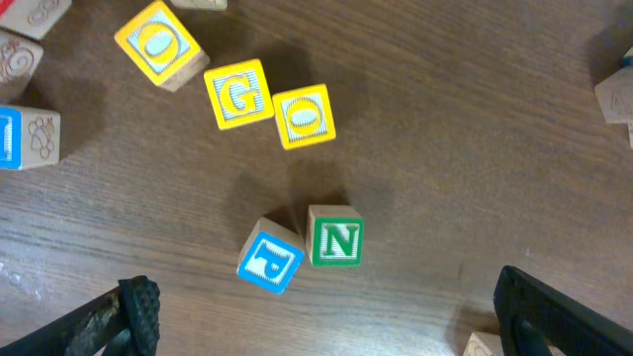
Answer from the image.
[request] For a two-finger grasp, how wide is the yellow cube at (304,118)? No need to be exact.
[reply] 30 mm
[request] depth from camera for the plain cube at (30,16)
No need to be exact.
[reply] 161 mm
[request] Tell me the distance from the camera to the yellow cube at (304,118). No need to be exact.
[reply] 175 mm
